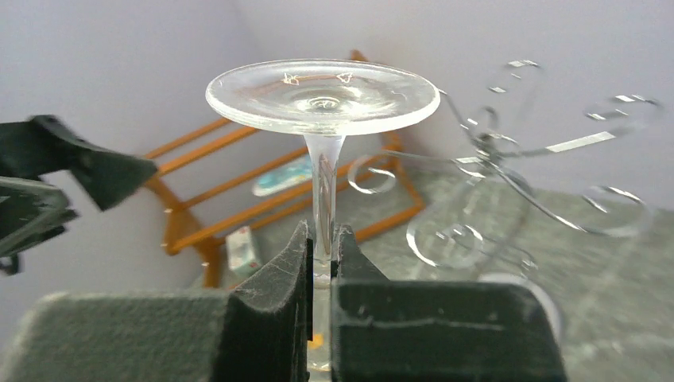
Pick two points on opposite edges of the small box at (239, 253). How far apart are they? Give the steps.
Actual size ≈ 6.7 cm
Opposite edges: (227, 257), (256, 248)
Size in the image = sqrt((256 - 227)^2 + (257 - 248)^2) = 30 px
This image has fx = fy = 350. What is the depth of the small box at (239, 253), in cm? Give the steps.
Depth = focal length * actual size / size in the image = 350 * 6.7 / 30 = 78.2 cm
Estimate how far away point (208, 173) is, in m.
0.796
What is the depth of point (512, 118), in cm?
58.7
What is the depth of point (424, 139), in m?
0.743
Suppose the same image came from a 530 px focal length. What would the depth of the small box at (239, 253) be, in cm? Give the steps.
Depth = focal length * actual size / size in the image = 530 * 6.7 / 30 = 118.4 cm
